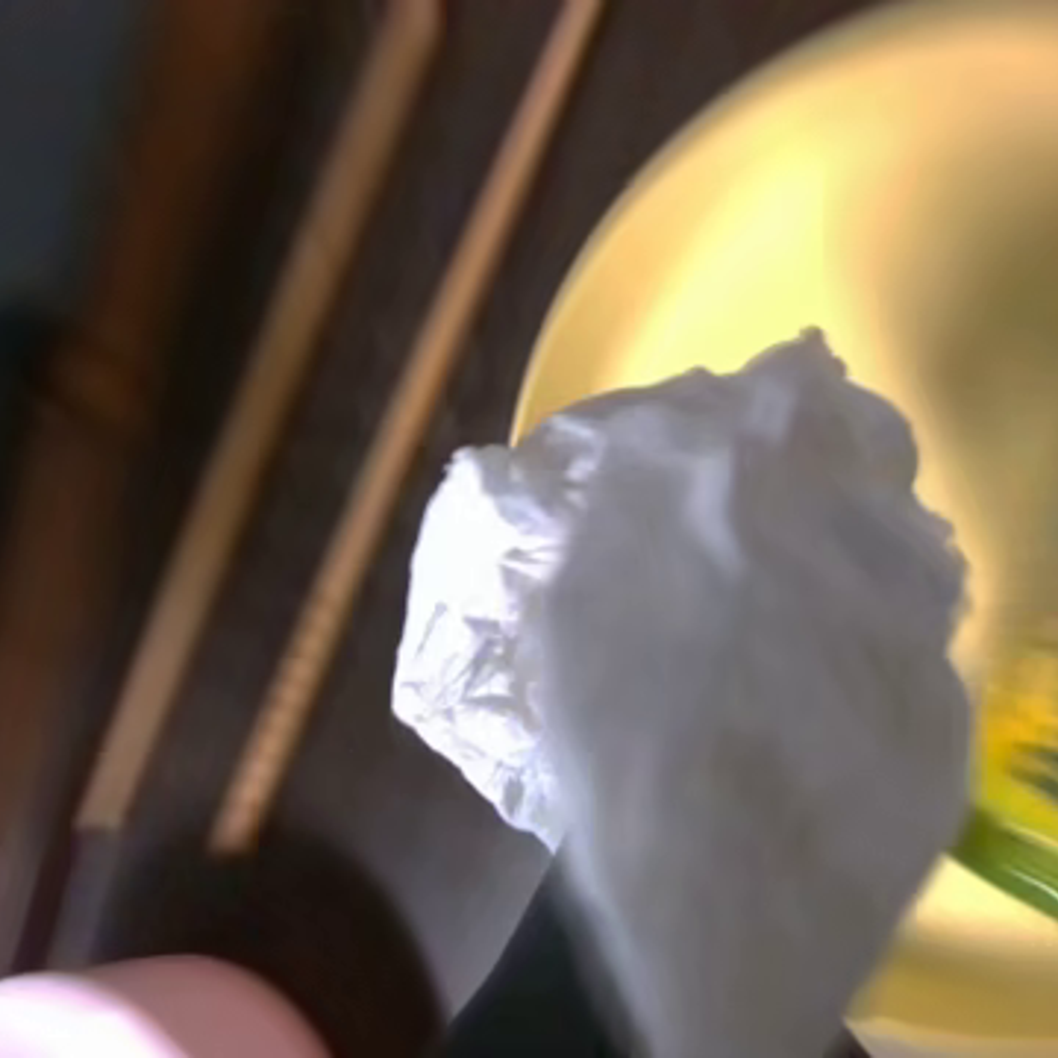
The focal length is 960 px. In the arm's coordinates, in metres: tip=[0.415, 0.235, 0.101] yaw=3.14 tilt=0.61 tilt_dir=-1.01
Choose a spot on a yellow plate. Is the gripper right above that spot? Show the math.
Yellow plate: at (886, 204)
Going straight down, the gripper lands at: (809, 738)
Gap right in the image: about 0.018 m
Gap up in the image: about 0.106 m
Image right, in the arm's axes = (cos(yaw), sin(yaw)) = (cos(3.14), sin(3.14)) = (-1.000, 0.002)
Image up, in the arm's axes = (-sin(yaw), cos(yaw)) = (-0.002, -1.000)
Move = gap right * image right + gap up * image up = 0.018 * (-1.000, 0.002) + 0.106 * (-0.002, -1.000) = (-0.018, -0.106) m
Goal = tip + move = (0.415, 0.235) + (-0.018, -0.106) = (0.397, 0.129) m
Distance to move = sqrt((-0.018)^2 + (-0.106)^2) = 0.108 m
Lined up (within 0.02 m)? 0.108 >= 0.02, so no
